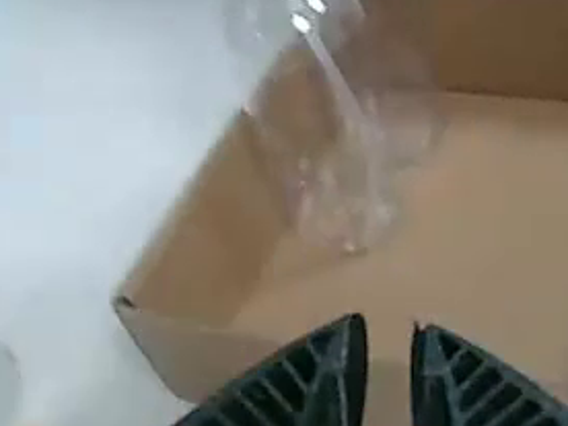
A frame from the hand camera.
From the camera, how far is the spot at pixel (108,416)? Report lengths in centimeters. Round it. about 29 cm
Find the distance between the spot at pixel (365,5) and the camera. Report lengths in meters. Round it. about 0.28 m
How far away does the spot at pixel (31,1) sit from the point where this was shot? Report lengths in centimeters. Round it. about 48 cm
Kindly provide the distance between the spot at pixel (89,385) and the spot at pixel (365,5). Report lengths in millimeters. about 146 mm
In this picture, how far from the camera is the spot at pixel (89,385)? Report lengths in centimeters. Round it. about 30 cm
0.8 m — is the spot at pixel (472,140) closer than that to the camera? yes
